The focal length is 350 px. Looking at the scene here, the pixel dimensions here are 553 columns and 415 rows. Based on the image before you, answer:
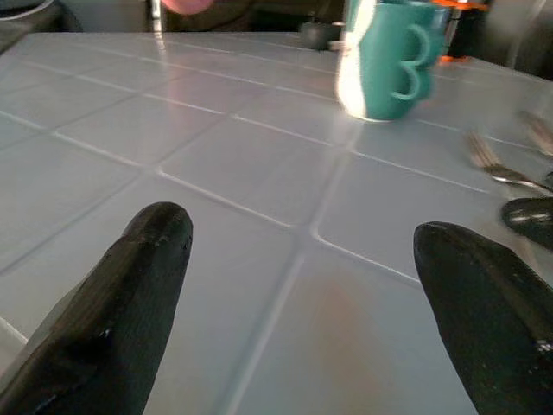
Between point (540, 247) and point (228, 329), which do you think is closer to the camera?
point (228, 329)

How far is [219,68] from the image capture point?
0.44m

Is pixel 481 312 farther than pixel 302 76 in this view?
No

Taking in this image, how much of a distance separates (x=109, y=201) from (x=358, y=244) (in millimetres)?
134

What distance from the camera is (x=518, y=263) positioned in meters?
0.07

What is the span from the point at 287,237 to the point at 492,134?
0.24 meters

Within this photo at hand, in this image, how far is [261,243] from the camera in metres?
0.17

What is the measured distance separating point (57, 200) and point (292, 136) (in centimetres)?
16.5

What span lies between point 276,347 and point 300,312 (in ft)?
0.06

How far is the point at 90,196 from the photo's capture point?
0.630ft

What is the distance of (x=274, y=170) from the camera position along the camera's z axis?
22.6cm

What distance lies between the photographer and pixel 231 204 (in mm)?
192

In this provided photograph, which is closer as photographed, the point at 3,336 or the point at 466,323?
the point at 466,323

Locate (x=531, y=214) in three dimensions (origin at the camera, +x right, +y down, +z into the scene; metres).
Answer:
(0.132, 0.005, 0.181)

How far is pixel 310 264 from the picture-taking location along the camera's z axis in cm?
15.7

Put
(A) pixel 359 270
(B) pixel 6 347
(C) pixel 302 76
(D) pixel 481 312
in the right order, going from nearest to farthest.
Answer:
(D) pixel 481 312 → (B) pixel 6 347 → (A) pixel 359 270 → (C) pixel 302 76

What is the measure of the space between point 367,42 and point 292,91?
0.11m

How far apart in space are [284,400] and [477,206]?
0.16m

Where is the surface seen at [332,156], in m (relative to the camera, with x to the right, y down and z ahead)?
(0.038, -0.035, 0.249)

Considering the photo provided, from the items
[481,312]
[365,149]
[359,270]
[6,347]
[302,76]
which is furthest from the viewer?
[302,76]

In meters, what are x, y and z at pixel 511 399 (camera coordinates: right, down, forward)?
(0.043, 0.036, 0.064)

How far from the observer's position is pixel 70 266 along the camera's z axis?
148mm

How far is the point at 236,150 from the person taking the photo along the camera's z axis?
249 millimetres
